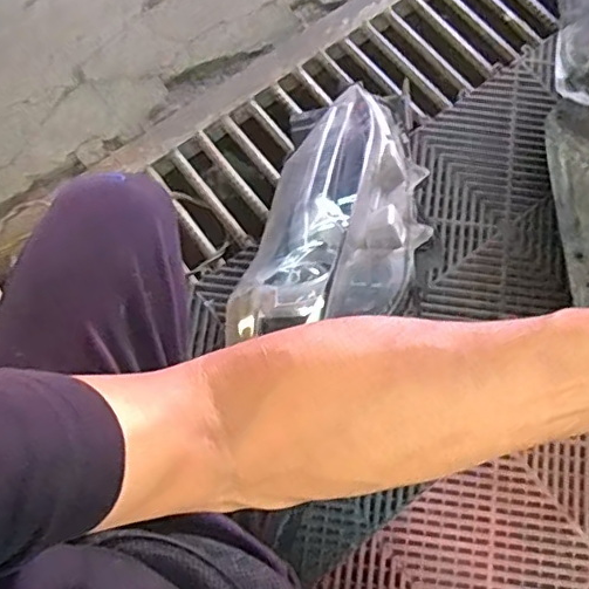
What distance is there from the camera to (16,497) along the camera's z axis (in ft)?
0.79

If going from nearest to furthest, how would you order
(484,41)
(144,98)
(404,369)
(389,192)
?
1. (404,369)
2. (389,192)
3. (144,98)
4. (484,41)

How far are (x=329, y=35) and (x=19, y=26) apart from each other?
1.526ft

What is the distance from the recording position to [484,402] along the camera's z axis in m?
0.30

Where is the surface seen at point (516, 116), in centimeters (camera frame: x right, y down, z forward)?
(32.3, -25.8, 95.6)

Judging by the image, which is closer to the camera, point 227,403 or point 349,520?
point 227,403

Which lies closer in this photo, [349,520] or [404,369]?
[404,369]

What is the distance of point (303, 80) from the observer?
3.313ft

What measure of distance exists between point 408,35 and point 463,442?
2.998 feet

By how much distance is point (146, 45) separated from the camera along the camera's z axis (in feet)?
3.27

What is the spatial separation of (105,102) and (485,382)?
0.84 meters

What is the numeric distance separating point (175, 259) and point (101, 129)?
0.46 m

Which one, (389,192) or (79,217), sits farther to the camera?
(389,192)

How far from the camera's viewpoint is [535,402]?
30.1cm

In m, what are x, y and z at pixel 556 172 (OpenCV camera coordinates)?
(0.325, -0.151, 0.817)

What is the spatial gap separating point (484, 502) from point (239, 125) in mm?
630

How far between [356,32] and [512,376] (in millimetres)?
855

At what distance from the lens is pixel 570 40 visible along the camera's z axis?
791mm

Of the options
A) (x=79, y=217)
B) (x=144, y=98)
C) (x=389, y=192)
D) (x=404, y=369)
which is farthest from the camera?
(x=144, y=98)

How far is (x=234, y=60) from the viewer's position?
3.312 feet

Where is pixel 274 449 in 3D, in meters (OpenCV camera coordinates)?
(-0.009, 0.071, 0.310)

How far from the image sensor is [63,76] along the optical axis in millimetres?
988

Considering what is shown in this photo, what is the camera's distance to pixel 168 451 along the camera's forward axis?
29.1cm
